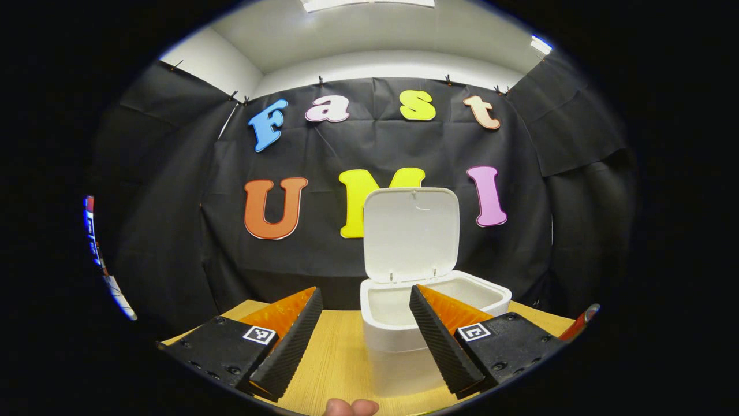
<question>What's the depth of pixel x=463, y=205 in this frame in mm? No need to be exact. Tell me briefly.</question>
<answer>692 mm from the camera.</answer>
<question>Need the camera-distance difference: pixel x=273, y=118 minus pixel x=285, y=262. Give it in mm. No need to be exact. Tell me briefly.</question>
<answer>Depth difference is 98 mm.</answer>
<question>I want to know how far pixel x=332, y=179 is from the camera. Give it in mm. No need to be exact. Tell me briefly.</question>
<answer>It's 703 mm away.</answer>
<question>Find the depth of pixel x=333, y=284. Give it in mm. No need to be exact. Tell me briefly.</question>
<answer>That's 637 mm.</answer>
